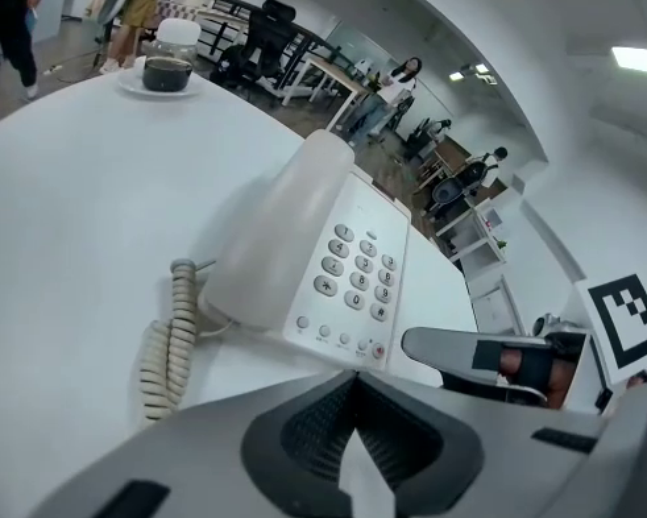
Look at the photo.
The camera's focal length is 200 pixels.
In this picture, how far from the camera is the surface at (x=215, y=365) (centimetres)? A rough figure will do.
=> Close to 12 centimetres.
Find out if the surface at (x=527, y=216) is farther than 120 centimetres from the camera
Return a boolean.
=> true
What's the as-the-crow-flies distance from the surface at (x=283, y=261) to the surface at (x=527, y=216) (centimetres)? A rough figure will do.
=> It's about 330 centimetres.
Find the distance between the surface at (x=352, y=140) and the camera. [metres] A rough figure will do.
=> Looks like 2.93 metres.
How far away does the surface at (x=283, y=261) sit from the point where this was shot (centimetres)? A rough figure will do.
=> I'd estimate 13 centimetres.
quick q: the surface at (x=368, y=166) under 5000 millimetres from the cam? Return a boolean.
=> true
